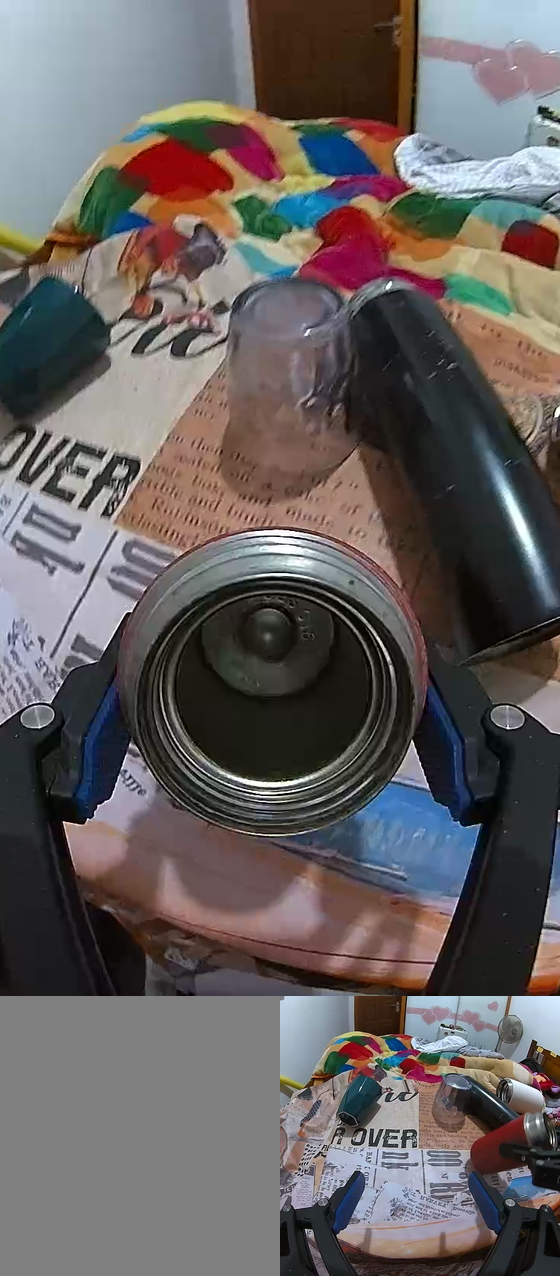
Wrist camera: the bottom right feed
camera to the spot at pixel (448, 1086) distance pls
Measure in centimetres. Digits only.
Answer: 23.7
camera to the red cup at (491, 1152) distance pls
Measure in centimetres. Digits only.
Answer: 16.6
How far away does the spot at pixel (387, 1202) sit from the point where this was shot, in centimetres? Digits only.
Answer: 18.3
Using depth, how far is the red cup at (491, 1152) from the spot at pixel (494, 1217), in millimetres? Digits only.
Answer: 114
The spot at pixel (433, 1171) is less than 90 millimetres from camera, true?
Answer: No.
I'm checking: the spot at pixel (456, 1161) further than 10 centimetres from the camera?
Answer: Yes.
